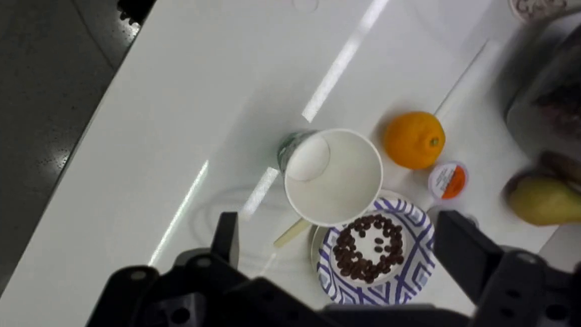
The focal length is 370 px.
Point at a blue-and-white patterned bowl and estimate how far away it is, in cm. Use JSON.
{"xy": [414, 240], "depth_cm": 46.1}
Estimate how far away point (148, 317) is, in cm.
9.6
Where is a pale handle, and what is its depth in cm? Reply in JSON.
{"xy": [293, 232], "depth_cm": 44.7}
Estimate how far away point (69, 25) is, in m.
1.17
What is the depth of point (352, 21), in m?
0.39
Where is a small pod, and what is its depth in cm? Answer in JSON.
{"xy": [448, 181], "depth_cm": 40.7}
